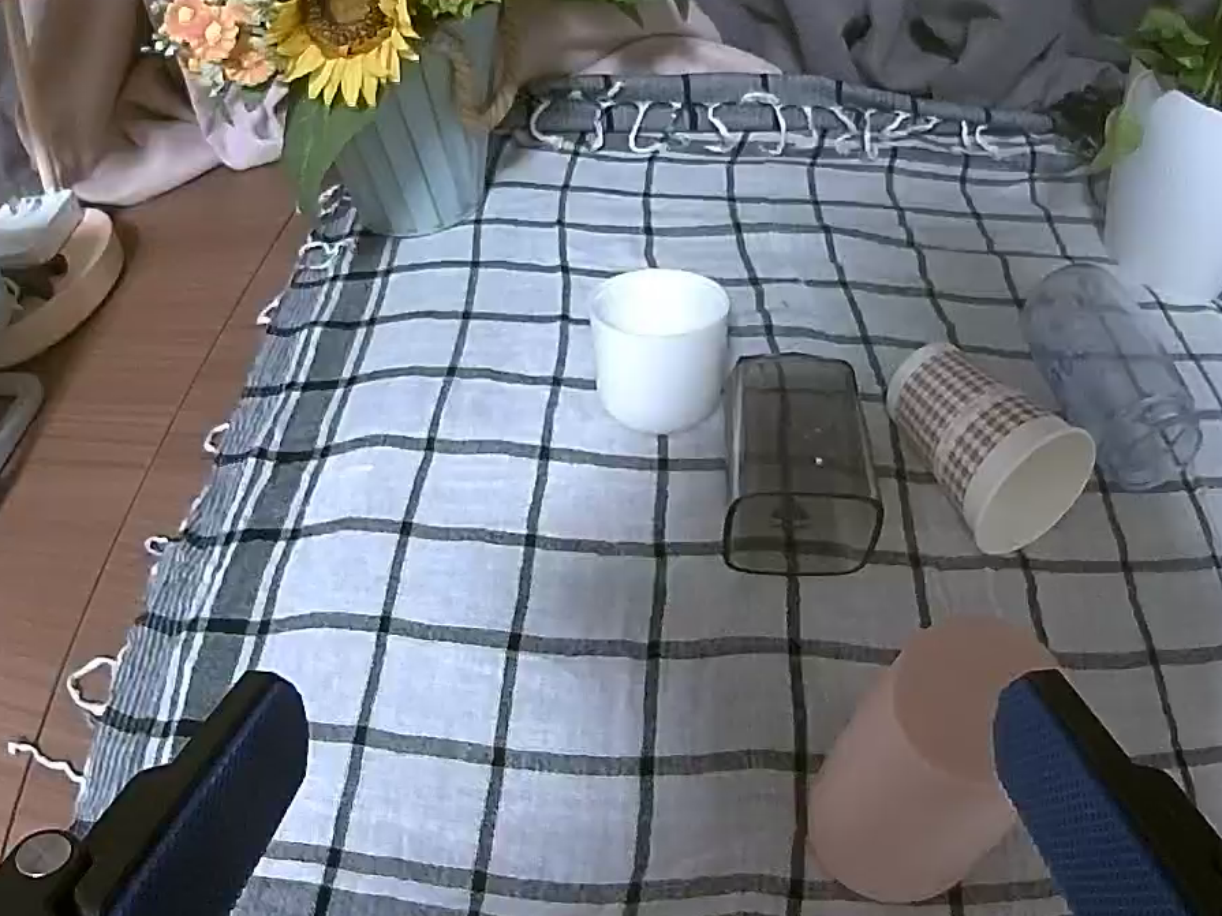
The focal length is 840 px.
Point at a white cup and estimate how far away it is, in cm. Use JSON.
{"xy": [661, 350], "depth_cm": 38.1}
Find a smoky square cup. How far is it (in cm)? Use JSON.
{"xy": [798, 466], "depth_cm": 34.4}
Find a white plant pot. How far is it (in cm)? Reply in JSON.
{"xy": [1200, 168], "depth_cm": 43.5}
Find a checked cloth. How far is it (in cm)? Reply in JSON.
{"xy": [524, 605], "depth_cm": 35.9}
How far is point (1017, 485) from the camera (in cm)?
34.2
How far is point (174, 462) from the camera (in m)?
0.421
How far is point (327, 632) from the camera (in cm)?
34.7
